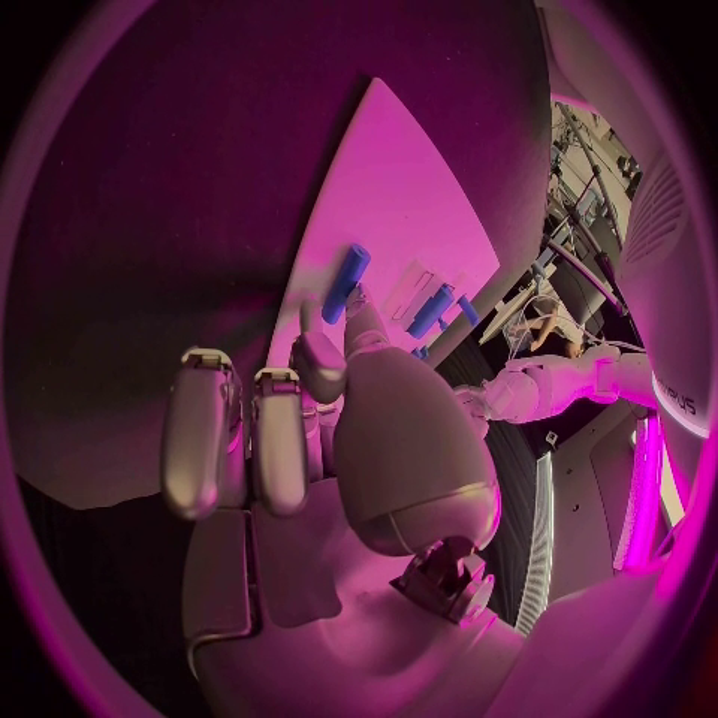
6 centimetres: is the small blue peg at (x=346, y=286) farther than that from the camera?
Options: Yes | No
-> Yes
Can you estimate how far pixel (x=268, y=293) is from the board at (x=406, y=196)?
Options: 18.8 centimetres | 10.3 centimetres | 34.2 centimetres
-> 10.3 centimetres
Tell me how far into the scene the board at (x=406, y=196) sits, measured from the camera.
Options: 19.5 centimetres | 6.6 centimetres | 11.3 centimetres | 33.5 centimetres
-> 11.3 centimetres
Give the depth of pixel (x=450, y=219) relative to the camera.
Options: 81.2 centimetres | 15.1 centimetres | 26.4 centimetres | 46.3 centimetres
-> 15.1 centimetres
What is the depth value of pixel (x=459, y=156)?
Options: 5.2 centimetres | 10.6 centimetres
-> 10.6 centimetres
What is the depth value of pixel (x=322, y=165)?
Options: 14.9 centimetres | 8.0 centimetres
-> 8.0 centimetres
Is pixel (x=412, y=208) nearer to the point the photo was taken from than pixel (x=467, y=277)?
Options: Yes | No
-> Yes
